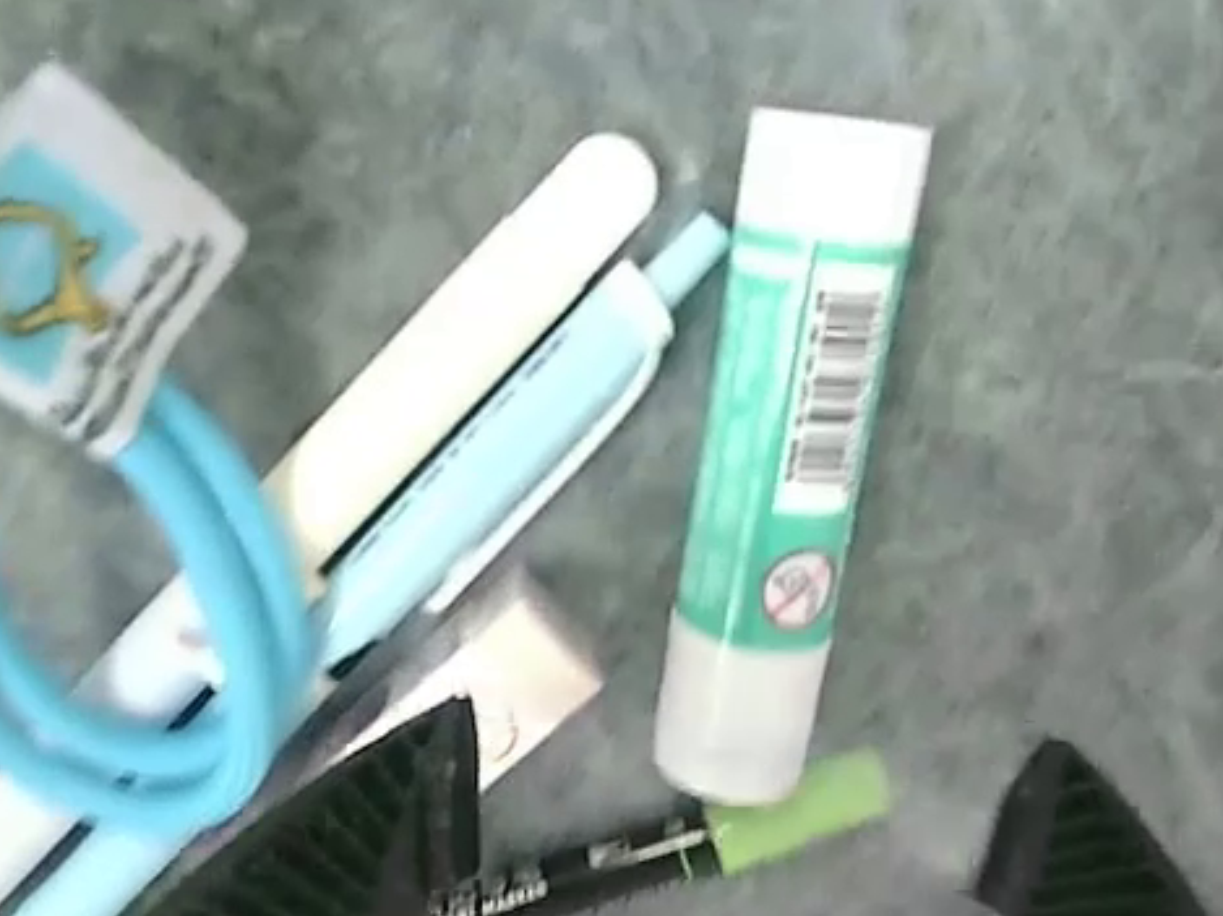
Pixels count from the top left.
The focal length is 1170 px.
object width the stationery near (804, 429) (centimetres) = 2
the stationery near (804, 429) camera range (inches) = 5
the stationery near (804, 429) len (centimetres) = 9
